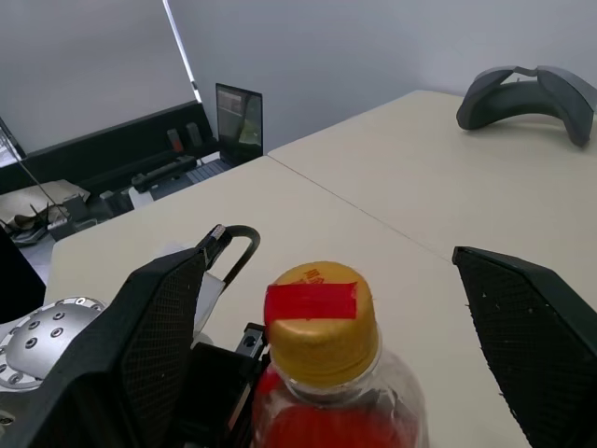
**Depth check: is the cap located at [323, 313] in front of the spot at pixel [554, 147] from the camera's point of view? Return a boolean.**
true

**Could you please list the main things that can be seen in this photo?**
There is a capped bottle between two dark gripper fingers, a pale tabletop, an open laptop, a dark curved object and a round metal part with holes.

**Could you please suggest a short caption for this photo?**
Robot gripper reaching around a bottle

**How far away from the viewer does the spot at pixel [312, 312] sit? Measure in inches.**
3.5

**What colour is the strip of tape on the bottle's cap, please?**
The strip of tape is red.

